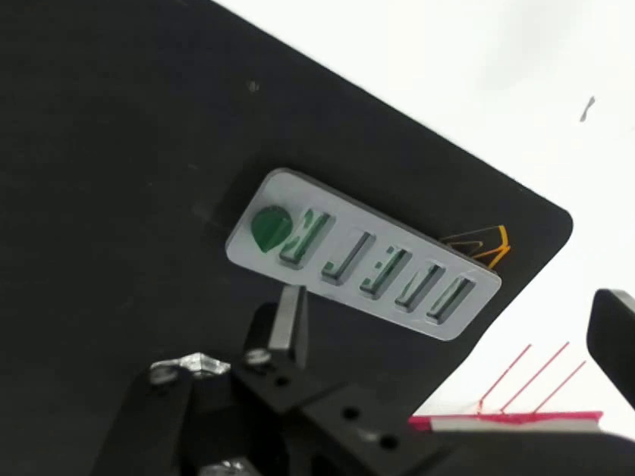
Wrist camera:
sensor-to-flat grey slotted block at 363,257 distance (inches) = 9.9
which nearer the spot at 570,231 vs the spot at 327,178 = spot at 327,178
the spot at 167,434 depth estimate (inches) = 3.6
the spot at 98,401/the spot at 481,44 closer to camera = spot at 481,44
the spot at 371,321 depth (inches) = 11.4
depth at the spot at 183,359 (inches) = 10.7
